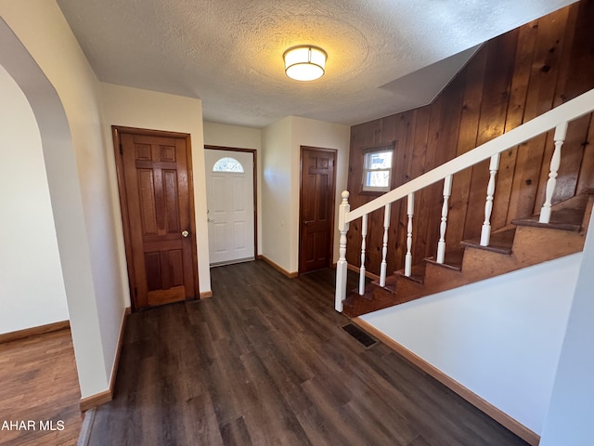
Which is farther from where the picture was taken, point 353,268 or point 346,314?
point 353,268

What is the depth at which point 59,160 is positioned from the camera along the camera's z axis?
1.31 meters

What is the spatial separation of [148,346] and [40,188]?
1711 millimetres

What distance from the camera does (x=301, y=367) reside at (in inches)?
76.5

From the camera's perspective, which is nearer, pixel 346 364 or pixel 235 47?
pixel 235 47

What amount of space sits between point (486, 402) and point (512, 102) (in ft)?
7.89

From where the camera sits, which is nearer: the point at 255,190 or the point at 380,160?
the point at 380,160

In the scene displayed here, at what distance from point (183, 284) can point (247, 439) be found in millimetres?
1951

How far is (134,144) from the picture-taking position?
248cm

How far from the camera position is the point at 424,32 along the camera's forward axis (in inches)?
59.6

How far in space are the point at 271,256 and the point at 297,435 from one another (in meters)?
2.94

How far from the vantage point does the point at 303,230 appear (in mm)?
3730

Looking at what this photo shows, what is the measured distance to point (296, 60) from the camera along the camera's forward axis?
5.47 feet

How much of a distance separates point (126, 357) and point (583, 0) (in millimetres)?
4377

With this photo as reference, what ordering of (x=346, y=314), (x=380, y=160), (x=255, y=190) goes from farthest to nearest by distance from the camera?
(x=255, y=190) > (x=380, y=160) > (x=346, y=314)

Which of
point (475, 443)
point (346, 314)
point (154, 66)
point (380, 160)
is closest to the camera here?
point (475, 443)

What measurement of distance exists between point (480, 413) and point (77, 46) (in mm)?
3609

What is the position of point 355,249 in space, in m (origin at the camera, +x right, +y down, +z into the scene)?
(0.96, 0.44, 3.96)

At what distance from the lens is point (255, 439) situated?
138 cm

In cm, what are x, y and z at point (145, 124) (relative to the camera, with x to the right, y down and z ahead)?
(-157, -102, 247)

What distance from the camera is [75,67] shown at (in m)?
1.51

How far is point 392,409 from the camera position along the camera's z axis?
1.59m

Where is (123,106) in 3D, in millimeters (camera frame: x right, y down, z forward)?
(-1713, -1153, 2371)
